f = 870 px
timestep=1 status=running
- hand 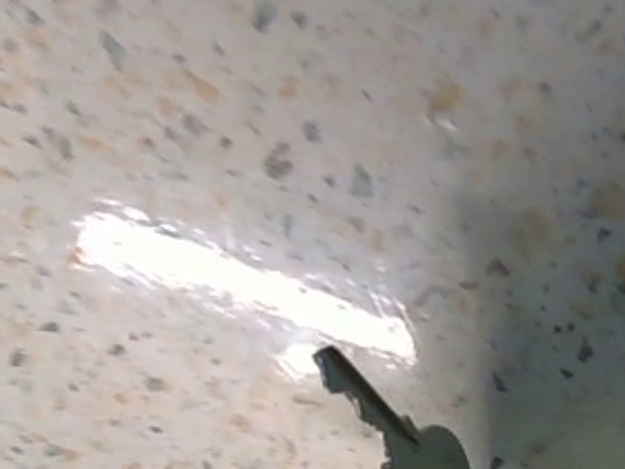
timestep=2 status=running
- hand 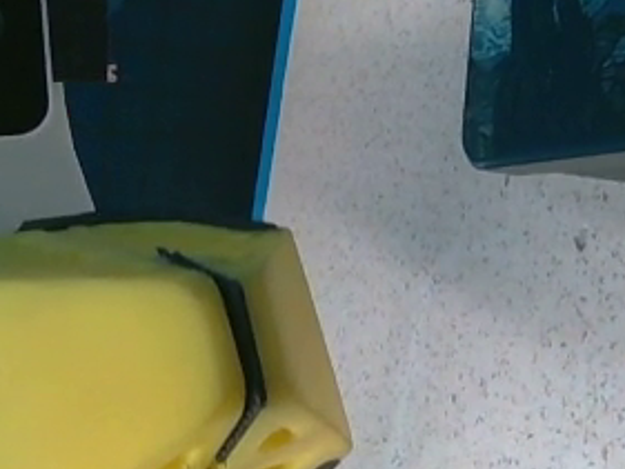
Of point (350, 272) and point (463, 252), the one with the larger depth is point (350, 272).
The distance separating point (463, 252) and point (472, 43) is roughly 0.165 meters.
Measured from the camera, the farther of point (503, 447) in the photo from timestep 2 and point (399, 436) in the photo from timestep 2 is point (399, 436) in the photo from timestep 2.
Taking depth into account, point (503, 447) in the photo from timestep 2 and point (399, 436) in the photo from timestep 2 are 0.107 meters apart.
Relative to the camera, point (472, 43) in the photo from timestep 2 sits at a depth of 0.260 meters.
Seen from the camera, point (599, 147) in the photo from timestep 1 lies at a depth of 0.087 meters.
